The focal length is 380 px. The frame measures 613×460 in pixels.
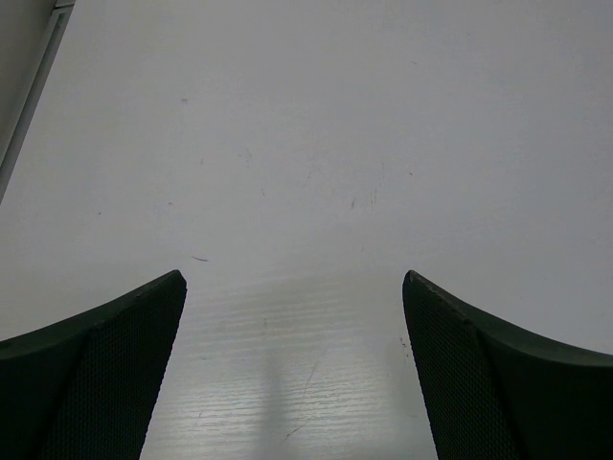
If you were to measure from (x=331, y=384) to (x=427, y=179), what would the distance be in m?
0.15

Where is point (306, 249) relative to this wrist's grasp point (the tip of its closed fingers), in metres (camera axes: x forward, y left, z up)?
(0.106, -0.006, 0.006)

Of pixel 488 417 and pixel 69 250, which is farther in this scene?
pixel 69 250

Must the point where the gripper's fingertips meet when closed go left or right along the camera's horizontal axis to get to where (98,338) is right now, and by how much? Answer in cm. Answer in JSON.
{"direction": "left", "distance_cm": 4.3}

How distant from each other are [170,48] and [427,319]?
396 millimetres

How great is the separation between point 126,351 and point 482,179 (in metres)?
0.25

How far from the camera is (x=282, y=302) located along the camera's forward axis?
0.24m

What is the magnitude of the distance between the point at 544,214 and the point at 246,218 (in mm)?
202

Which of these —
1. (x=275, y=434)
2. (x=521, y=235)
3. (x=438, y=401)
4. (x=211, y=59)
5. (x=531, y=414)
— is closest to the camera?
(x=531, y=414)

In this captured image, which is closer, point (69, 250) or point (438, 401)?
point (438, 401)

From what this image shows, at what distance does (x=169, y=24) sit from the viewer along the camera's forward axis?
1.366 feet

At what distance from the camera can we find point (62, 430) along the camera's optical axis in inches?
2.96

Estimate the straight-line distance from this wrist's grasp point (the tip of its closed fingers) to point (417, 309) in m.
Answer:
0.05

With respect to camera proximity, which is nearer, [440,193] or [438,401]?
[438,401]

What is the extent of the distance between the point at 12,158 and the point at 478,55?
0.43 metres

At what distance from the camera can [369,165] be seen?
283mm

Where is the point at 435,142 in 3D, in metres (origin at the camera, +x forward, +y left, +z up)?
(0.286, -0.098, 0.070)

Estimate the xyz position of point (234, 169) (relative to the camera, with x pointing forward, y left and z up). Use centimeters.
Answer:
(29.8, 5.7, 5.1)

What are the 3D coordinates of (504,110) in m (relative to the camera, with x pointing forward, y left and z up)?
(0.293, -0.156, 0.097)

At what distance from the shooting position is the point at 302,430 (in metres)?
0.20

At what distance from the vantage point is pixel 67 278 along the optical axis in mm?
267

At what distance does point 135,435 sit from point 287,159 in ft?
0.74

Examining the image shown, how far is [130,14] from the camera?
1.434 feet

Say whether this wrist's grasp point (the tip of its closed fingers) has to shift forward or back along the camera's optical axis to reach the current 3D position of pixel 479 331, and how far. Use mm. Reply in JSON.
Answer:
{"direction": "back", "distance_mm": 63}

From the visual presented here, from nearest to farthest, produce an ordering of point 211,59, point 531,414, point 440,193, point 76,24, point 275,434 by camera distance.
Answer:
point 531,414, point 275,434, point 440,193, point 211,59, point 76,24

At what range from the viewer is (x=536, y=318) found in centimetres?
21.5

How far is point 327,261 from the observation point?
249 millimetres
